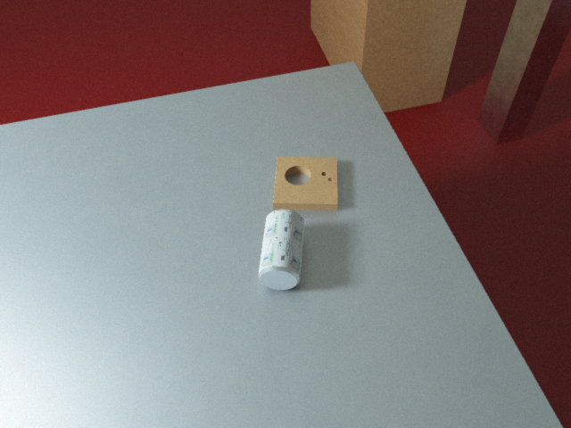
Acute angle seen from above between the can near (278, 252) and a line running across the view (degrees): 85
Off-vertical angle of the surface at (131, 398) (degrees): 90
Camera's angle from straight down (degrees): 39
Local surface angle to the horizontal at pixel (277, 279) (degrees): 90
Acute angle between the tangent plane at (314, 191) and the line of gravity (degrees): 90
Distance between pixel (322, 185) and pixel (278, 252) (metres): 0.204
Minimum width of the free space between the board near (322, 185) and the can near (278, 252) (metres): 0.048
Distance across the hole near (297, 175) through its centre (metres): 0.050
